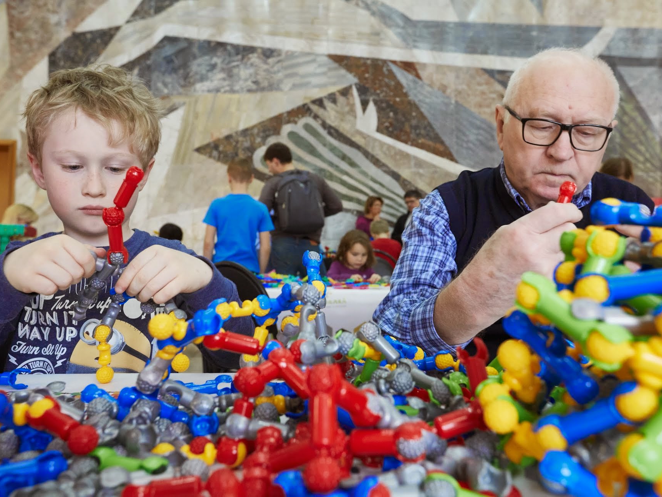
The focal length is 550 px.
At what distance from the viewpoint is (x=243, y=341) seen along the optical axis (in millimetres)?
603

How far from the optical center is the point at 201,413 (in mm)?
551

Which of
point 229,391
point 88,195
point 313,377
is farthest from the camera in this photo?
point 88,195

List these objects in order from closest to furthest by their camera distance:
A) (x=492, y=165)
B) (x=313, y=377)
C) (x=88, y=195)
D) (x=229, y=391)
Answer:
(x=313, y=377), (x=229, y=391), (x=88, y=195), (x=492, y=165)

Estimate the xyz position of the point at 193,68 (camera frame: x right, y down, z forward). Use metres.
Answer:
(-1.71, -2.24, 7.00)

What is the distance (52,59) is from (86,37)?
504mm

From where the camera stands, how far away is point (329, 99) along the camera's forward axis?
701 cm

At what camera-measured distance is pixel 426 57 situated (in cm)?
702

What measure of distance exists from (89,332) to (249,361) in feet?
1.30

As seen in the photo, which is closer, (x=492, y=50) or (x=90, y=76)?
(x=90, y=76)

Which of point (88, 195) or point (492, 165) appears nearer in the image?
point (88, 195)

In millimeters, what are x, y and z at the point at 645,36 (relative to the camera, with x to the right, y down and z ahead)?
(4016, -2700, 6920)

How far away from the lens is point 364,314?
249 cm

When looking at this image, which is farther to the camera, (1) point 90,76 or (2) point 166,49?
(2) point 166,49

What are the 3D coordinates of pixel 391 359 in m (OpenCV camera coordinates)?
(0.07, 0.13, 0.65)

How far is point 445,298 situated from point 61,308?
812 mm

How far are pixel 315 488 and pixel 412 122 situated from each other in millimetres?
6909

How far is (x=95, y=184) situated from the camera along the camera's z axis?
109cm

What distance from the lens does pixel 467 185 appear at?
1.47 meters

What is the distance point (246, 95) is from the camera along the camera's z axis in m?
7.00

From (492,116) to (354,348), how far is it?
6.84m

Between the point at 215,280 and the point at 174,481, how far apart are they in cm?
72

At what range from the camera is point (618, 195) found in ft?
4.83
